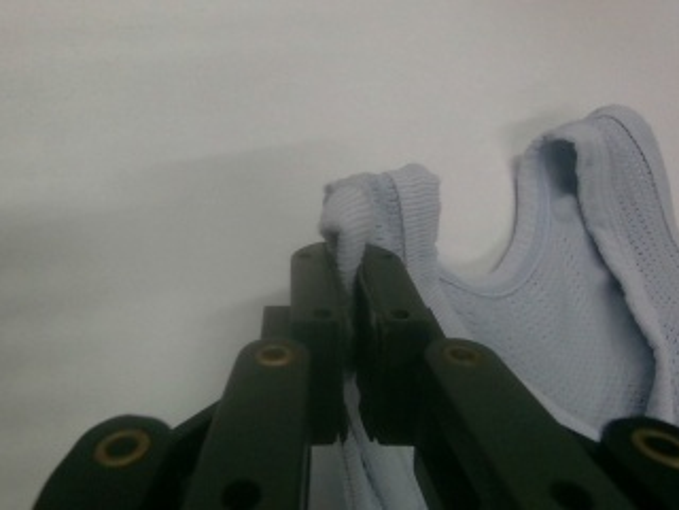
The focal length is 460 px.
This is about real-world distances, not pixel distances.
(1) Let me check the distance from point (559, 253) to point (660, 41).
Solution: 8.4 inches
(2) Let me check the distance from point (421, 317) to point (412, 39).
Solution: 7.7 inches
(3) Let me check the distance from point (431, 190) to point (168, 60).
Solution: 4.6 inches
(4) Of point (168, 60) and point (660, 41), which lies nearer to the camera?
Solution: point (168, 60)
